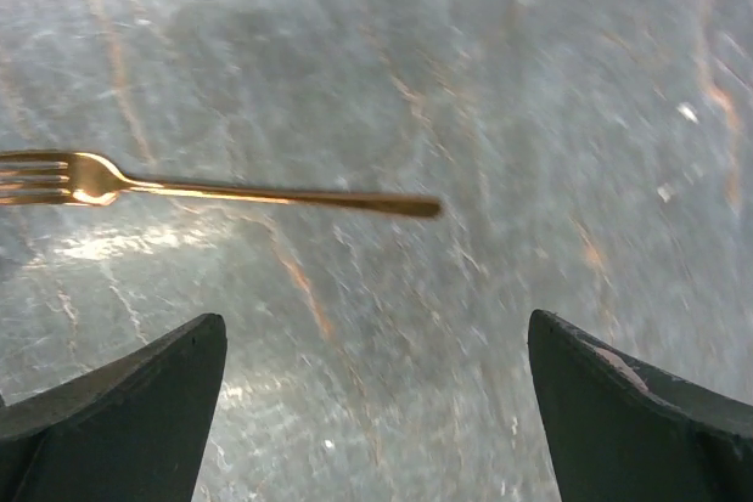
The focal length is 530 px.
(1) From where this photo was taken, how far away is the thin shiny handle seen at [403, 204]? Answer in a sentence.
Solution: Along the camera's viewing axis, the thin shiny handle seen at [403, 204] is 27.4 cm out.
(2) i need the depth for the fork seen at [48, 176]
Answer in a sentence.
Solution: The fork seen at [48, 176] appears at a camera distance of 22.4 cm.
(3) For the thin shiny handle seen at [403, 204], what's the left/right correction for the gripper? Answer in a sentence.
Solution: For the fingers to line up with the thin shiny handle seen at [403, 204], the hand should shift 1.4 cm to the right.
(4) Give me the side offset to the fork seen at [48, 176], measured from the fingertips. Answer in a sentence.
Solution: With respect to the gripper tips, the lateral displacement of the fork seen at [48, 176] is 14.0 cm to the left.
